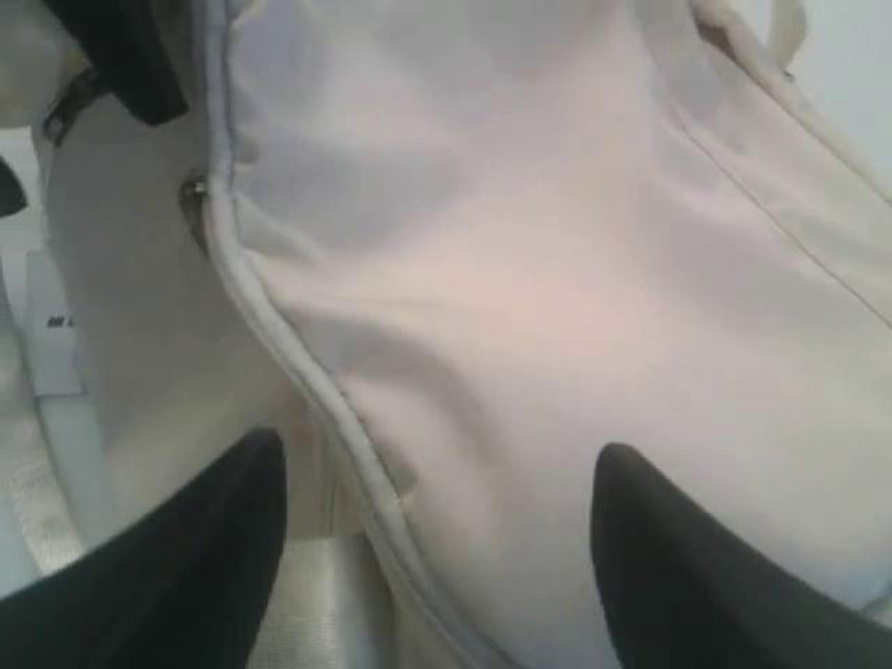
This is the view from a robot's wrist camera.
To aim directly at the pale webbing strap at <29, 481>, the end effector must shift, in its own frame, down.
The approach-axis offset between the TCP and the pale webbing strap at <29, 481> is 14.9 cm.
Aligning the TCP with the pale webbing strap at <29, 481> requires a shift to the left.
